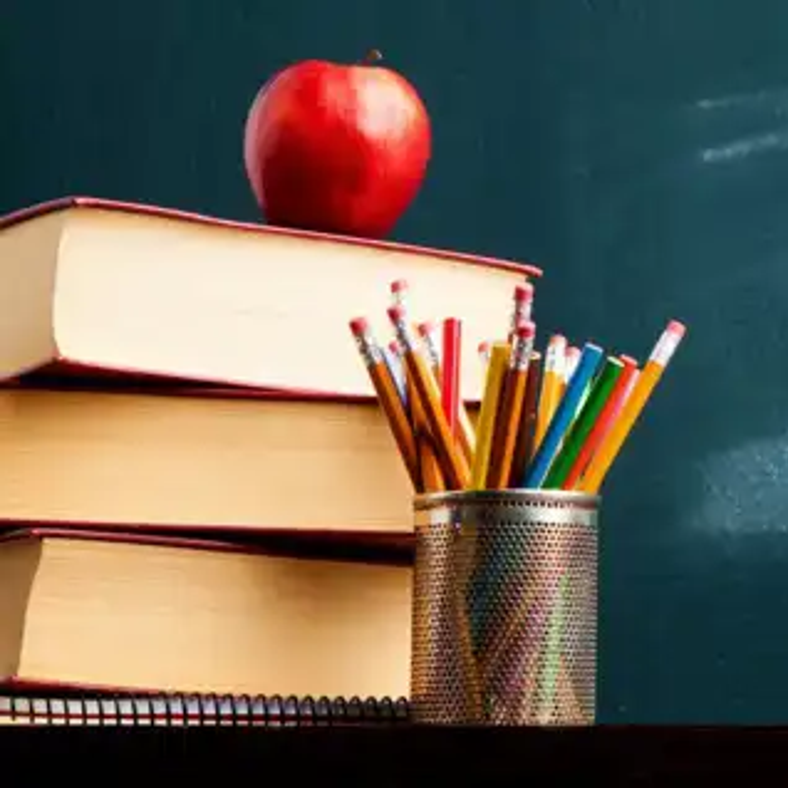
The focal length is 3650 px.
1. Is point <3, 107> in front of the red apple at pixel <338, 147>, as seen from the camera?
nope
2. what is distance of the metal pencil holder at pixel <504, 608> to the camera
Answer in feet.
roughly 4.9ft
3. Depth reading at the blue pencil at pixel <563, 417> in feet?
roughly 5.0ft
